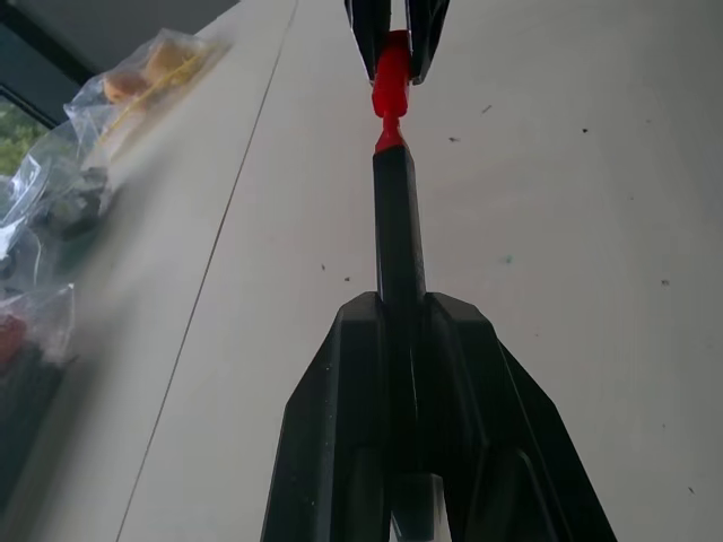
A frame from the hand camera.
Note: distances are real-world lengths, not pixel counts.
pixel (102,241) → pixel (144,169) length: 9.1 cm
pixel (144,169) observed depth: 48.0 cm
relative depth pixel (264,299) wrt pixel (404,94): 12.5 cm
